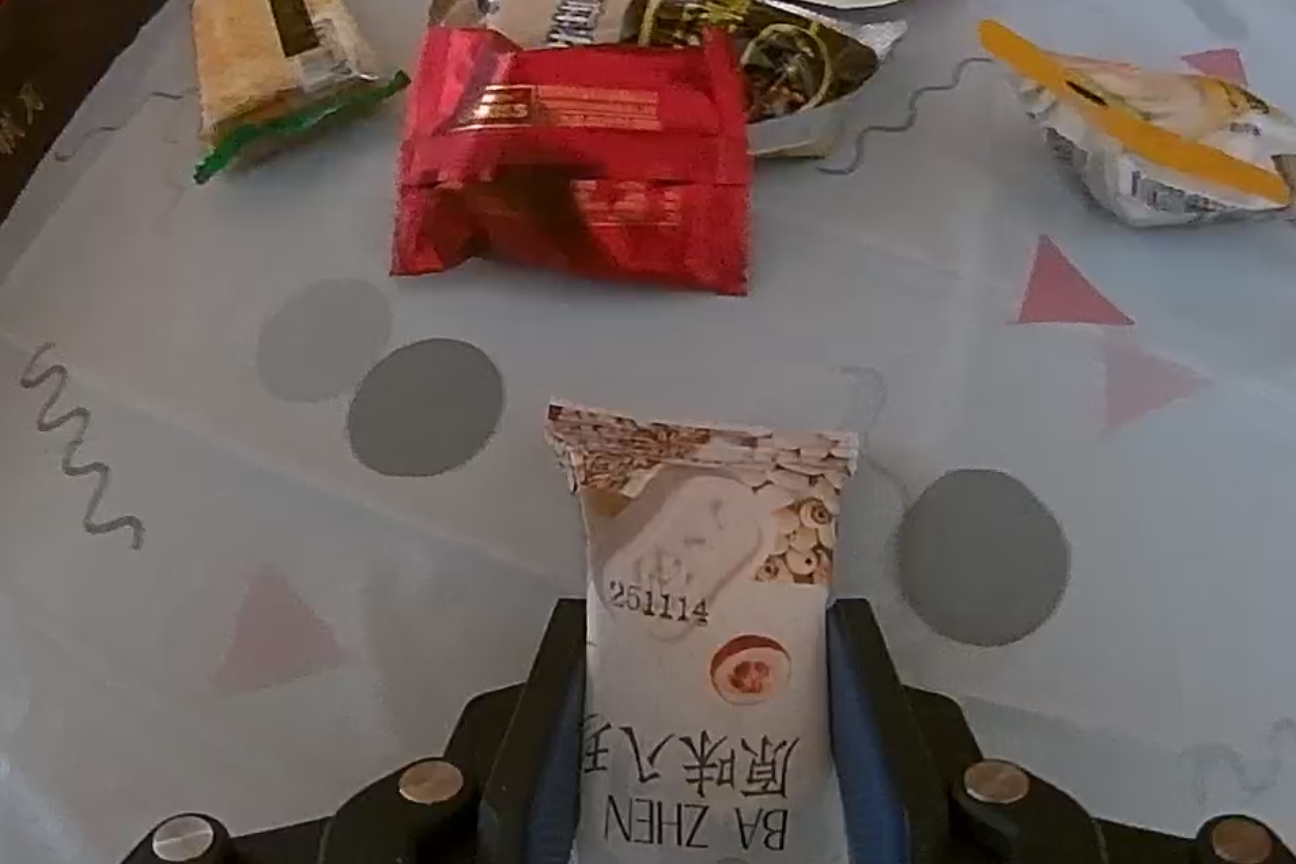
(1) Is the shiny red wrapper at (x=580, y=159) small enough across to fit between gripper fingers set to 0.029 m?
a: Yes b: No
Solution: b
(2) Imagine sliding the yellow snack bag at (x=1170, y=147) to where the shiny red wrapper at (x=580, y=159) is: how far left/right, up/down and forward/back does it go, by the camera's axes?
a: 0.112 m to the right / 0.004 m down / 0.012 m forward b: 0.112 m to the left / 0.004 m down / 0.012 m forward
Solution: b
